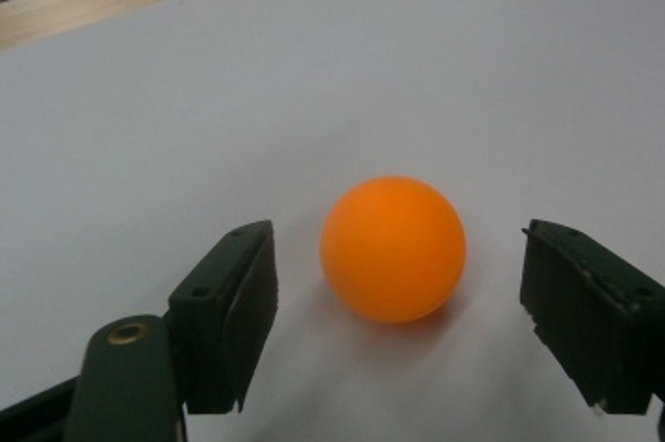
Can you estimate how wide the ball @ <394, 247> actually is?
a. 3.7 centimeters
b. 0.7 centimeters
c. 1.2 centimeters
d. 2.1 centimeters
a

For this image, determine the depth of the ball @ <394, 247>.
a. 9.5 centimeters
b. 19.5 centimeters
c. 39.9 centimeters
a

